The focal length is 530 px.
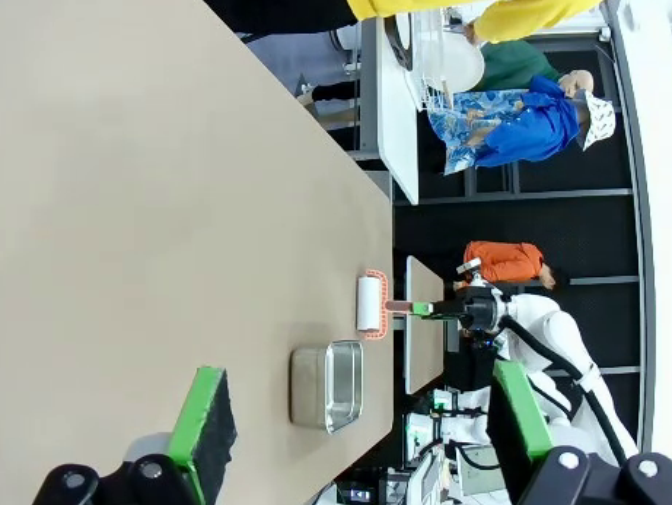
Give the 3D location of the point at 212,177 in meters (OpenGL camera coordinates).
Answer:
(-0.127, 0.076, -0.527)

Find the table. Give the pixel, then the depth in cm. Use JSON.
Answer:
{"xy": [110, 200], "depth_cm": 37.8}

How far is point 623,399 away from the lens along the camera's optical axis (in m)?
3.068

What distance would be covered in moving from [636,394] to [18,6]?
3.698 meters

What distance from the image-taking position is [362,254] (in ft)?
3.515

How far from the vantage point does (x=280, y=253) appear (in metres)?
0.689

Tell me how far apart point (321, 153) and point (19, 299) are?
0.621 meters

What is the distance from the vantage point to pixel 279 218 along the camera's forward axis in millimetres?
686

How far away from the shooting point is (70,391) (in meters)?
0.328

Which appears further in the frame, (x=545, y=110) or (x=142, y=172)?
(x=545, y=110)

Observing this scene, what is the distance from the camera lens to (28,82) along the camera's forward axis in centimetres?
29.3

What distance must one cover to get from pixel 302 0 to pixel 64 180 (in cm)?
94.7

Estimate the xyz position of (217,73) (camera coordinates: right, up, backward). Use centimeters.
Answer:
(-12.7, 19.0, -53.7)

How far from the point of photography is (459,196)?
3.693 m

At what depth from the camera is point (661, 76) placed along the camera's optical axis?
3.060 metres

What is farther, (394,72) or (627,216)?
(627,216)

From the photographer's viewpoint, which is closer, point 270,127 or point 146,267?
point 146,267

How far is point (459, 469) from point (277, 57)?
2.421 m
